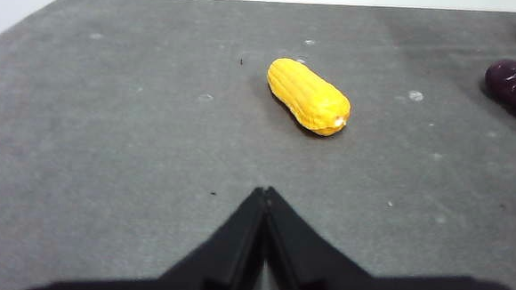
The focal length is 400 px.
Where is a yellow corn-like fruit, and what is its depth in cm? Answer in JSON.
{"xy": [319, 105], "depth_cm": 36.1}
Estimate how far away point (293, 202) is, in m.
0.30
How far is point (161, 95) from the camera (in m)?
0.44
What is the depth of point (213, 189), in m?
0.31
